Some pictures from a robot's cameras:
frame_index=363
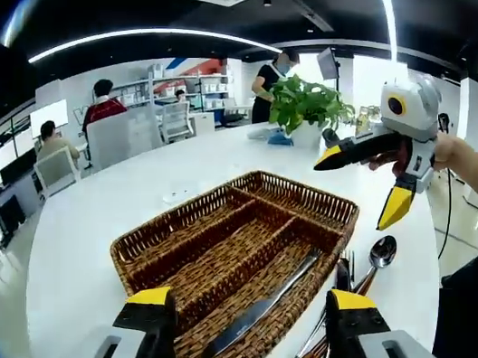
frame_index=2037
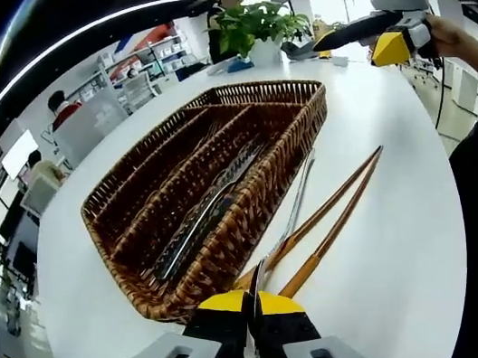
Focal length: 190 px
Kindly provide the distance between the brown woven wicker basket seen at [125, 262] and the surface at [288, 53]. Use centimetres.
I'd say 83.3 cm.

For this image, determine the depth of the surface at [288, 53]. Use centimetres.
I'd estimate 64.2 cm.

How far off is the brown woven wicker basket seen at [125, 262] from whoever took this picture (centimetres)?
Roughly 14.4 cm from the viewpoint.

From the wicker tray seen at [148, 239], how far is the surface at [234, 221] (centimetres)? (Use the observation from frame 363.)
Roughly 15.4 cm.

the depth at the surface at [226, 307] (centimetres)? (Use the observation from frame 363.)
I'd say 19.2 cm.

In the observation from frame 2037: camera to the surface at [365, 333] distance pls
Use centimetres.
Approximately 7.3 cm.

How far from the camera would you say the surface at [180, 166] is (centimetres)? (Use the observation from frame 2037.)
Around 27.1 cm.

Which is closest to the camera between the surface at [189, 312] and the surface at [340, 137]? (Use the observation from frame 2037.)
Looks like the surface at [189, 312].

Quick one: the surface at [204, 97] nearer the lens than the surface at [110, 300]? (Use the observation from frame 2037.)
No

